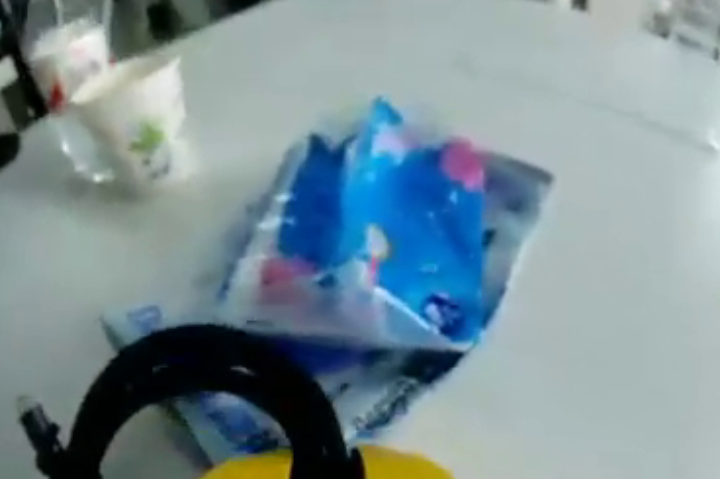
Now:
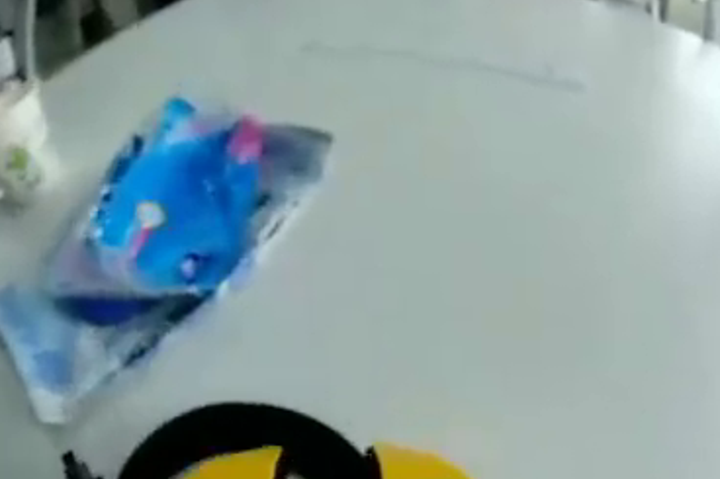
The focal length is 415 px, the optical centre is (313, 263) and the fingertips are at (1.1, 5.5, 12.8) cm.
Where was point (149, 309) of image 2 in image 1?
[374, 360]
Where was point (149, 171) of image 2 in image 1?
[365, 183]
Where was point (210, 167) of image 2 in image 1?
[429, 190]
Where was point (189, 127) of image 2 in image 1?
[395, 138]
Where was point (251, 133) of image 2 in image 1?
[469, 159]
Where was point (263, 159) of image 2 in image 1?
[486, 190]
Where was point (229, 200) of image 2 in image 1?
[461, 234]
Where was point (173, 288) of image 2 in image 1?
[424, 339]
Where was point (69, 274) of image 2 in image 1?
[259, 306]
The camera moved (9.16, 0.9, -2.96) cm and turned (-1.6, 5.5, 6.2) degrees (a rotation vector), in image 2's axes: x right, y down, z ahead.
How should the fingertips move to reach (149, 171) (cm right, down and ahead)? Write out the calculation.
Match in image 1: (365, 183)
Lens distortion: too large to triangulate
Depth ≈ 21.3 cm
Right of the camera ≈ -9.1 cm
Down from the camera ≈ -5.1 cm
From the fingertips = (right, down, depth) - fingertips = (-9.1, -5.1, 21.3) - (1.1, 5.5, 12.8) = (-10.2, -10.6, 8.5) cm
Between the fingers? no
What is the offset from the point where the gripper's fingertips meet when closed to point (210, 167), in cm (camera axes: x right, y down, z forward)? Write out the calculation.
Match in image 1: (429, 190)
Lens distortion: small
With the camera's turn undone = (429, 190) rotated by (1.6, -5.5, -6.2) degrees = (379, 170)
Shift in x = 379 - 210 = 169 px
Pixels from centre = 379 - 313 = 66 px
Depth = (focal length · move right - pixels from centre · move ahead) / shift = (415 · 9.16 - 66 · (-2.96)) / 169 = (3801.4 - (-195.36)) / 169 = 3996.76 / 169 = 23.6 cm
Right of the camera ≈ -6.2 cm
Down from the camera ≈ -5.7 cm
From the fingertips = (right, down, depth) - fingertips = (-6.2, -5.7, 23.6) - (1.1, 5.5, 12.8) = (-7.3, -11.2, 10.8) cm
Between the fingers? no
